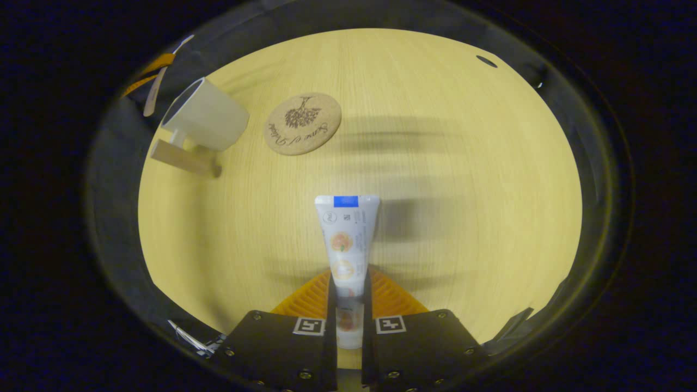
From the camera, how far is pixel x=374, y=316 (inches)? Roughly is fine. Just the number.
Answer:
3
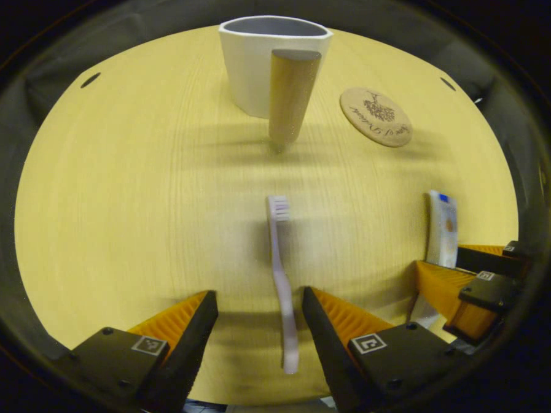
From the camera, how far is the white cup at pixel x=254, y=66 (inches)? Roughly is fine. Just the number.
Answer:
4
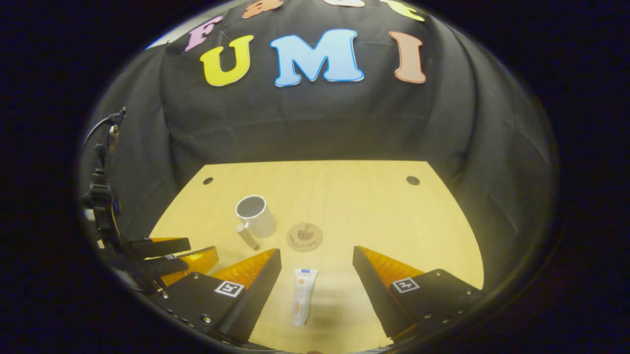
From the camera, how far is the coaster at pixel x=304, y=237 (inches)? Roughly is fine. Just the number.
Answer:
14
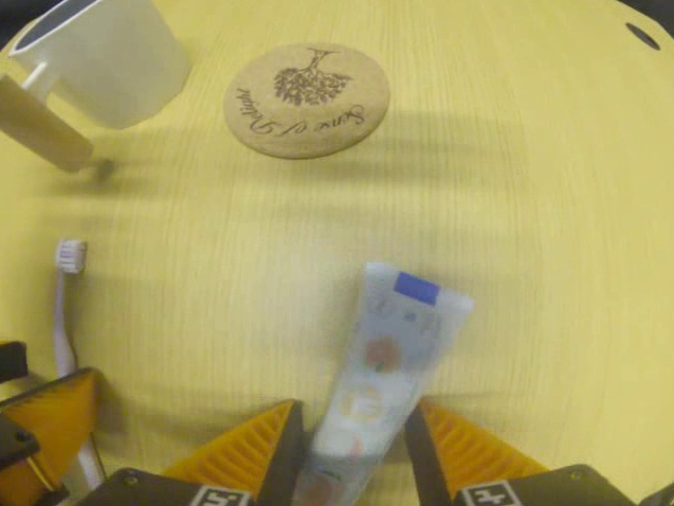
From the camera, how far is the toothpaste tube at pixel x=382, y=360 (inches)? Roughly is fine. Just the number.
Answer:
4
